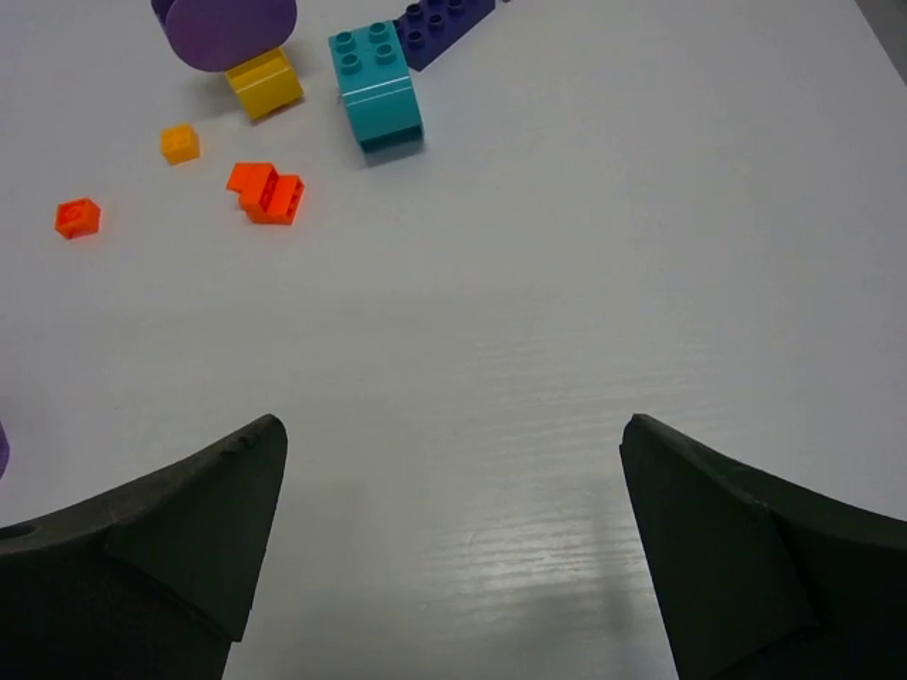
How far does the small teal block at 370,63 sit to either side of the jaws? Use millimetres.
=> left 37 mm
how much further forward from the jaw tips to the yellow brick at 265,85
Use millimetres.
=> 206 mm
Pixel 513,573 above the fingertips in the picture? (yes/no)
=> no
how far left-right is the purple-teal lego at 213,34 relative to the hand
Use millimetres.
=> left 114 mm
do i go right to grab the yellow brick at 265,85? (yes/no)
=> no
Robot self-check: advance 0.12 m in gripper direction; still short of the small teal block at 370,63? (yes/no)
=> yes
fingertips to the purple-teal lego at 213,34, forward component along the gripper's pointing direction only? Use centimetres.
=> 20.5 cm
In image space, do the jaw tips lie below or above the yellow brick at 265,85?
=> below
